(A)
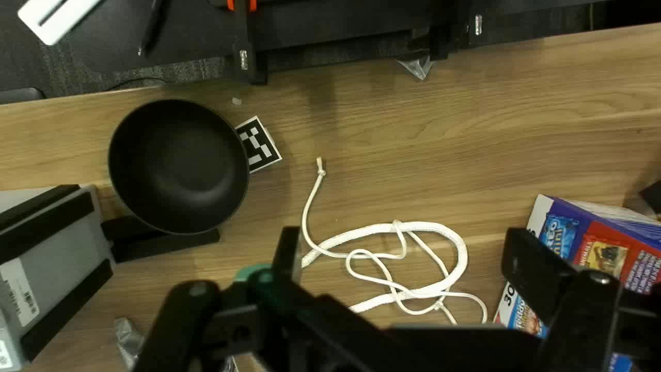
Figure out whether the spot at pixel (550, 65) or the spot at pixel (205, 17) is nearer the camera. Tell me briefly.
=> The spot at pixel (205, 17), I think.
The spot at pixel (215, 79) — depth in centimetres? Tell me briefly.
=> Looks like 50.2 cm.
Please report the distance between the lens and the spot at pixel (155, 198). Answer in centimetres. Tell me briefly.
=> The depth is 51.3 cm.
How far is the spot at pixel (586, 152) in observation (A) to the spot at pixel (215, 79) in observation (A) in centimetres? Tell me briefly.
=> It's about 54.8 cm.
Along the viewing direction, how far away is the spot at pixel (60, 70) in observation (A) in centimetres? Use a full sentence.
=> The camera is 112.8 cm from the spot at pixel (60, 70) in observation (A).
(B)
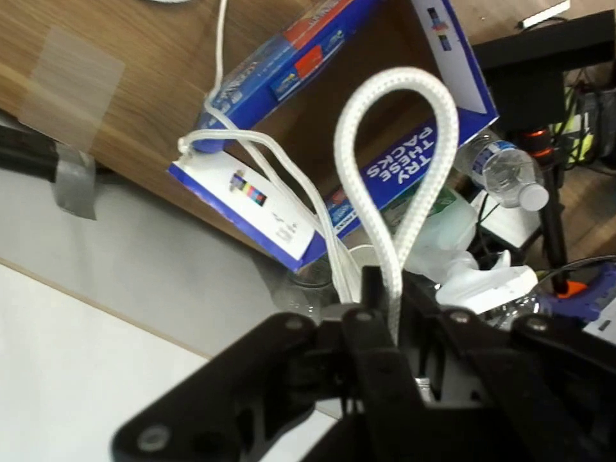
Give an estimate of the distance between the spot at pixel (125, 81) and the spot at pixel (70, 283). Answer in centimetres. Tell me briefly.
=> About 27.4 cm apart.
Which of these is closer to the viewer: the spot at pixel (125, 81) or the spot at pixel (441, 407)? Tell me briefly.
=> The spot at pixel (441, 407) is closest.
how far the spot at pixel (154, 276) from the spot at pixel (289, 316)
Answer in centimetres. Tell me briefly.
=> ~47.0 cm
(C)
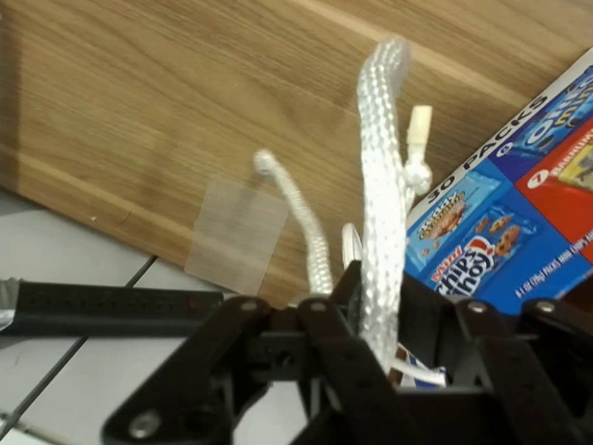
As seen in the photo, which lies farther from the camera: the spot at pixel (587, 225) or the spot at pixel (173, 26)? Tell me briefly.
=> Looks like the spot at pixel (173, 26).
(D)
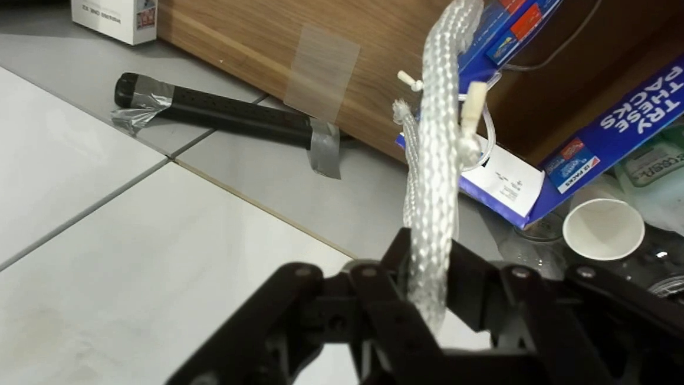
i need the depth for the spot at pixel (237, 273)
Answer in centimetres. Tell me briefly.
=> It's roughly 43.9 cm from the lens.
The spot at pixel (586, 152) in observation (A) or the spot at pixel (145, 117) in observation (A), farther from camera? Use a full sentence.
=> The more distant is the spot at pixel (586, 152) in observation (A).
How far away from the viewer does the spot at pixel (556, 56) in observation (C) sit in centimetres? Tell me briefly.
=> Depth: 38.8 cm.
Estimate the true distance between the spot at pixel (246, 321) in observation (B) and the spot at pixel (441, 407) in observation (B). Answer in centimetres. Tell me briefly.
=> roughly 52.8 cm
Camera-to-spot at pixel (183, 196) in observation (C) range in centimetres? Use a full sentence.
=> The spot at pixel (183, 196) in observation (C) sits about 49.9 cm away.
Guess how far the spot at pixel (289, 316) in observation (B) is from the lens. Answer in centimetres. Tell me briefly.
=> Close to 12.5 cm.
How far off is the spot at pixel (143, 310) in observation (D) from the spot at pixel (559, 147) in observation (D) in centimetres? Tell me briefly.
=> It comes to 45.9 cm.
